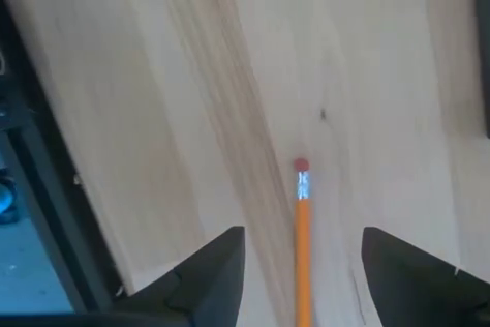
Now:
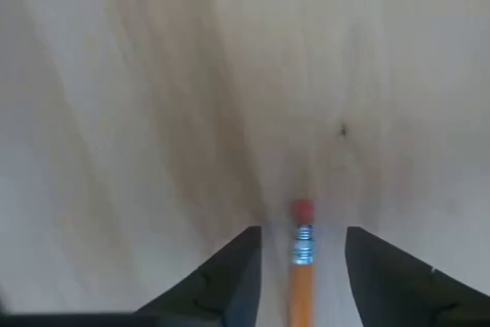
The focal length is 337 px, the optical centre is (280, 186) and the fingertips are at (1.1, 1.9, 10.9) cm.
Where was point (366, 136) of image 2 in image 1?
[337, 118]
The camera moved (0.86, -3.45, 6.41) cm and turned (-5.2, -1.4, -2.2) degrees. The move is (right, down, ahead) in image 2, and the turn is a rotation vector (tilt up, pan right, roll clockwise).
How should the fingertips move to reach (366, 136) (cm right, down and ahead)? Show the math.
Match in image 1: (337, 118)
Lens distortion: small
Without the rotation = (337, 118) rotated by (5.2, 1.4, 2.2) degrees = (350, 88)
Disparity in y = 88 - 136 = -48 px
Pixels from centre = 88 - 186 = -98 px
Depth = (focal length * move down - pixels from centre * move ahead) / disparity = (337 * (-3.45) - (-98) * 6.41) / (-48) = (-1162.65 - (-628.18)) / (-48) = -534.47 / (-48) = 11.1 cm
Right of the camera = (x - centre x) * depth / focal length = (366 - 280) * 11.1 / 337 = 2.8 cm
Down from the camera = (y - centre y) * depth / focal length = (136 - 186) * 11.1 / 337 = -1.6 cm
Offset = (right, down, depth) - fingertips = (2.8, -1.6, 11.1) - (1.1, 1.9, 10.9) = (1.7, -3.5, 0.2) cm
Between the fingers? no
